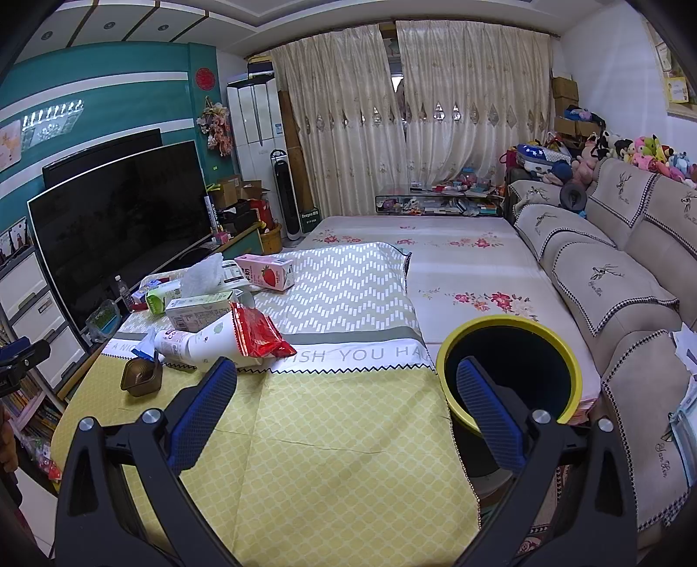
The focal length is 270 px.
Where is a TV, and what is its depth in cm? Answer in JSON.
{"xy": [124, 217], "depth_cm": 125.7}
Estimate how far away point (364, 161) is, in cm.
272.4
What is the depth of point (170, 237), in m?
1.657
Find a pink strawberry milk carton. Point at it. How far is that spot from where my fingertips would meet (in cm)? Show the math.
Where the fingertips would meet: at (347, 359), depth ≈ 12.9 cm
Pink strawberry milk carton: at (262, 270), depth ≈ 47.1 cm
Ahead = object depth − fingertip depth = 47.1 − 12.9 = 34.2 cm
Right of the fingertips ≈ -15.2 cm
Down from the fingertips ≈ -6.4 cm
Total distance = √(ahead² + right² + down²) = √(34.2² + (-15.2)² + (-6.4)²) = 38.0 cm
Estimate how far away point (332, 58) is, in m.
2.102
